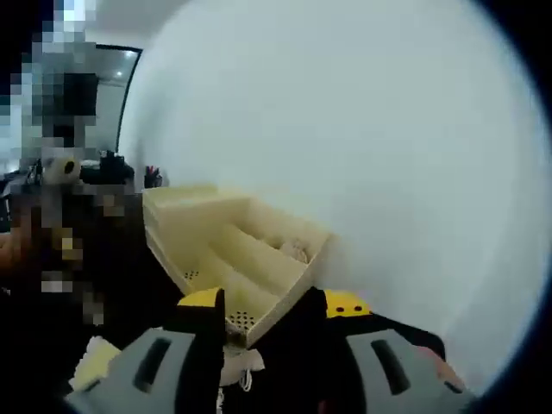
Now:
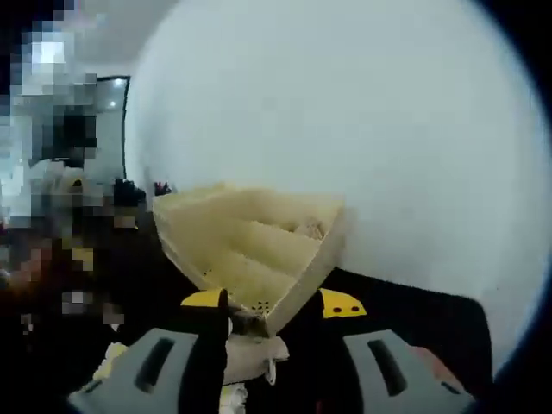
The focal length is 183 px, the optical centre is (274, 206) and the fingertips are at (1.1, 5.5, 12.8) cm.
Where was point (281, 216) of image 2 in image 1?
[268, 229]
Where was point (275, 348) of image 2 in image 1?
[252, 360]
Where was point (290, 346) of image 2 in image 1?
[265, 359]
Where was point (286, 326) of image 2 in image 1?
[258, 341]
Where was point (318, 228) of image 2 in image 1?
[304, 250]
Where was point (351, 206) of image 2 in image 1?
[337, 234]
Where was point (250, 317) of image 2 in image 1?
[235, 331]
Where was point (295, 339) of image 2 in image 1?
[269, 353]
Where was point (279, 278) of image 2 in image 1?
[265, 295]
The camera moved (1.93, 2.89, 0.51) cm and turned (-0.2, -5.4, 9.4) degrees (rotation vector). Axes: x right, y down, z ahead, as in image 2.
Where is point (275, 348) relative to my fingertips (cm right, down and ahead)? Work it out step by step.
Match in image 1: (252, 360)
Lens distortion: too large to triangulate
Depth ≈ 15.1 cm
Right of the camera ≈ 0.1 cm
Down from the camera ≈ 15.1 cm
From the fingertips = (right, down, depth) - fingertips = (0.1, 15.1, 15.1) - (1.1, 5.5, 12.8) = (-1.0, 9.6, 2.3) cm
Between the fingers? no
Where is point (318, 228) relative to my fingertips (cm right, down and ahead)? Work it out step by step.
Match in image 1: (304, 250)
Lens distortion: too large to triangulate
Depth ≈ 32.5 cm
Right of the camera ≈ 8.1 cm
Down from the camera ≈ 3.9 cm
From the fingertips = (right, down, depth) - fingertips = (8.1, 3.9, 32.5) - (1.1, 5.5, 12.8) = (7.0, -1.6, 19.7) cm
Between the fingers? no
